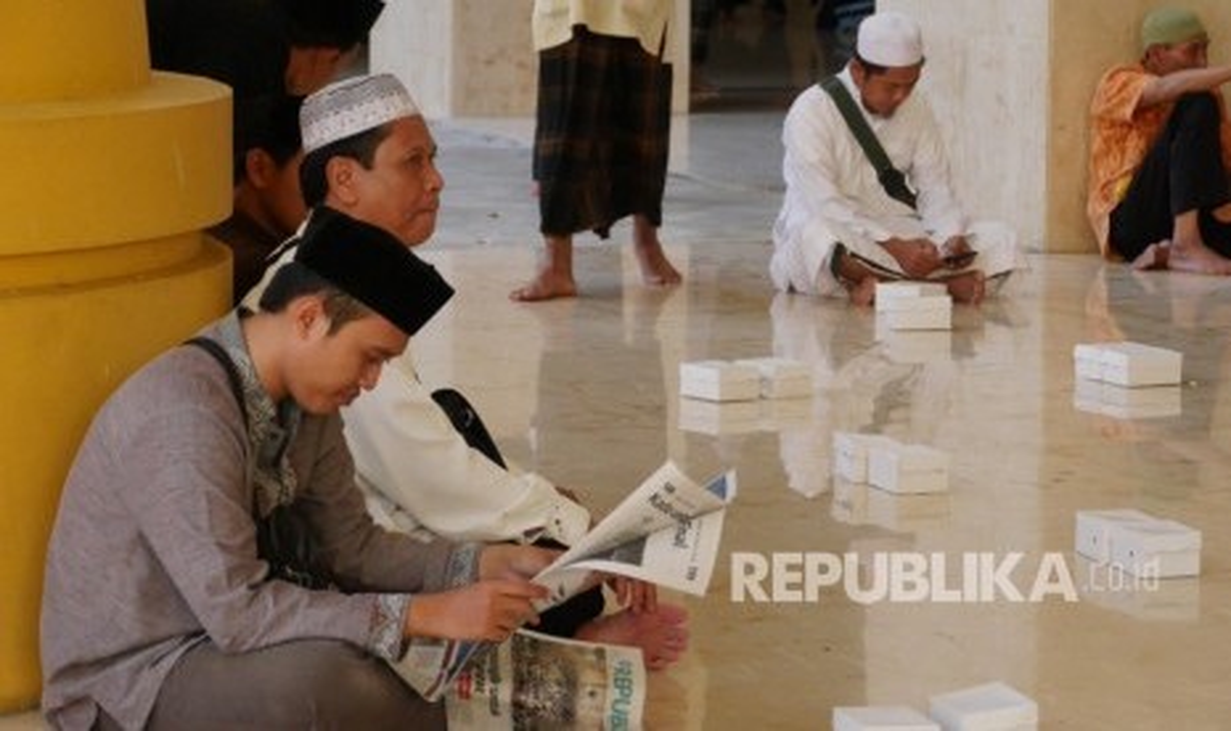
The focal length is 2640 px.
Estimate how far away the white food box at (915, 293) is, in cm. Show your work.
Opposite edges: (874, 298), (946, 290)
Real size: about 22.7 cm
Size in the image = sqrt((946 - 874)^2 + (298 - 290)^2) = 72 px
Depth = focal length * real size / size in the image = 2640 * 22.7 / 72 = 832.3 cm
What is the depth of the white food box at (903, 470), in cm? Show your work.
Opposite edges: (867, 468), (948, 468)
Real size: about 18.2 cm
Size in the image = 948 - 867 = 81 px
Depth = focal length * real size / size in the image = 2640 * 18.2 / 81 = 593.2 cm
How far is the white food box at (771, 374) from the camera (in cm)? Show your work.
Opposite edges: (735, 360), (811, 392)
Real size: about 22.1 cm
Size in the image = sqrt((811 - 735)^2 + (392 - 360)^2) = 82 px
Depth = focal length * real size / size in the image = 2640 * 22.1 / 82 = 711.5 cm
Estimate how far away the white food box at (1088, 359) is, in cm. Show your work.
Opposite edges: (1088, 343), (1088, 379)
Real size: about 10.0 cm
Size in the image = 379 - 343 = 36 px
Depth = focal length * real size / size in the image = 2640 * 10.0 / 36 = 733.3 cm
